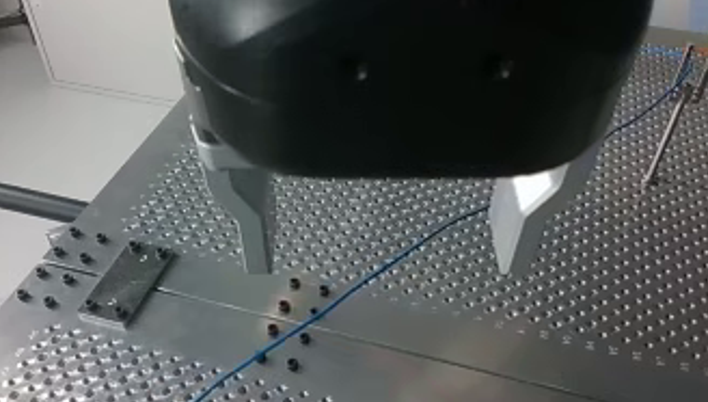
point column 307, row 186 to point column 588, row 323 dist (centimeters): 32.8
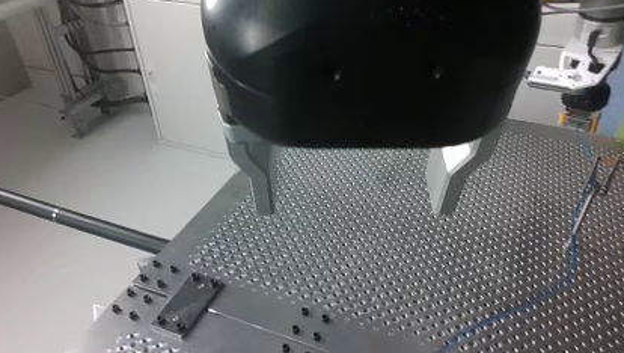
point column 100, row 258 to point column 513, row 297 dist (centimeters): 150.6
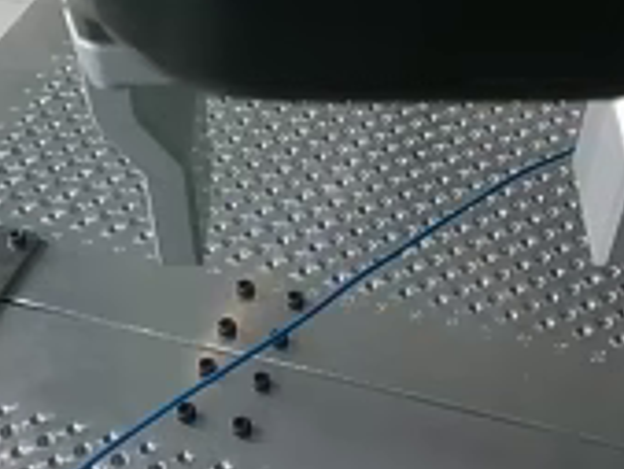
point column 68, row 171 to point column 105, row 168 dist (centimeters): 2.3
